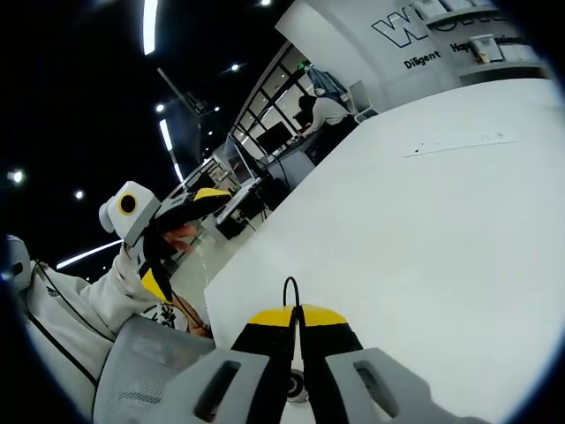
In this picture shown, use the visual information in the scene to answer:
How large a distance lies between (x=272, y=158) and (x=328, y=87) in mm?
1316

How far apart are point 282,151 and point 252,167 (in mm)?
2024

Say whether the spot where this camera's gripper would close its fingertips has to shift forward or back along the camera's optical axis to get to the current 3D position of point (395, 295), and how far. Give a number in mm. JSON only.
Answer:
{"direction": "forward", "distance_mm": 44}

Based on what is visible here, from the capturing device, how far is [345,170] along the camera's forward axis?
21.30 inches

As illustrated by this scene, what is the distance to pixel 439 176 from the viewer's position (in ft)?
0.796

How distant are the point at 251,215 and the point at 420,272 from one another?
3839 mm

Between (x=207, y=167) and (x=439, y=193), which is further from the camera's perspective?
(x=207, y=167)

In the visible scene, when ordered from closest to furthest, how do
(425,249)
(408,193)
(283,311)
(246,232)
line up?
(283,311)
(425,249)
(408,193)
(246,232)

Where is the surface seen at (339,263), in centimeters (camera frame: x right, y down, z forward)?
(7.3, 7.1, 27.2)

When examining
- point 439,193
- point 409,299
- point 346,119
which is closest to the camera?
point 409,299

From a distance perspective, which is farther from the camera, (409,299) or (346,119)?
(346,119)

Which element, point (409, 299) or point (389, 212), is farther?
point (389, 212)

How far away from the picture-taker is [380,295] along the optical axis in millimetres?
184

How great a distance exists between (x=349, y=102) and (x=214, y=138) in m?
4.225

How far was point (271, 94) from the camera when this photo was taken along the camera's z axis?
3.673m

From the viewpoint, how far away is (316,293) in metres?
0.254

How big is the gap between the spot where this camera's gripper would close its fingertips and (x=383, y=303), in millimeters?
114

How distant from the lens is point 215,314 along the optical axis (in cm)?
38.8

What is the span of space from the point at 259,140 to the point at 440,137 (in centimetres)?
262.9

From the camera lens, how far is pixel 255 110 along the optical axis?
4365 millimetres

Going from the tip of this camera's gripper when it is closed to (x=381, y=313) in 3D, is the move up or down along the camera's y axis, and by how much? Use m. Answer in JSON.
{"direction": "down", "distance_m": 0.042}

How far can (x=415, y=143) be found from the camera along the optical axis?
37.1 cm

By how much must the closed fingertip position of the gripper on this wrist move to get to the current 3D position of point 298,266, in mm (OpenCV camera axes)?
(10, 30, 212)

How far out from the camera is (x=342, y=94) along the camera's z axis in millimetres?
1924

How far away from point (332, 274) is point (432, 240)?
0.495 ft

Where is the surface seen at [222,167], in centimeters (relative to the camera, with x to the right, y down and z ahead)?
(-191.8, -139.0, 487.5)

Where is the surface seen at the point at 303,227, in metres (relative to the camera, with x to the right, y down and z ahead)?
(0.029, 0.025, 0.444)
